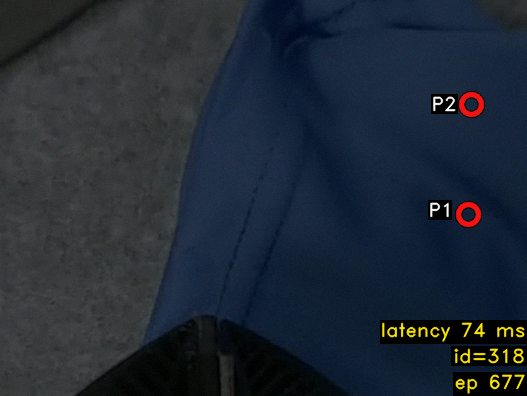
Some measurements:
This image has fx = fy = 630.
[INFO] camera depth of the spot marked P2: 12.2 centimetres
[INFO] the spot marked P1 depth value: 12.7 centimetres
